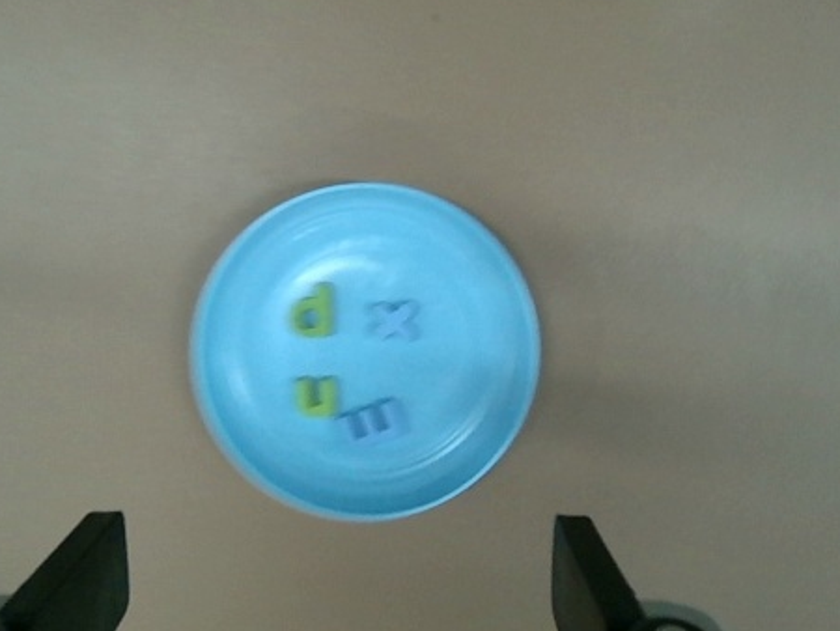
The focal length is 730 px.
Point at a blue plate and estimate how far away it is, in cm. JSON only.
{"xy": [368, 338], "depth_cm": 44.3}
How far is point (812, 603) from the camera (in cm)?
47.5
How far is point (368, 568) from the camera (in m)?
0.466
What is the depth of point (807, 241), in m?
0.447
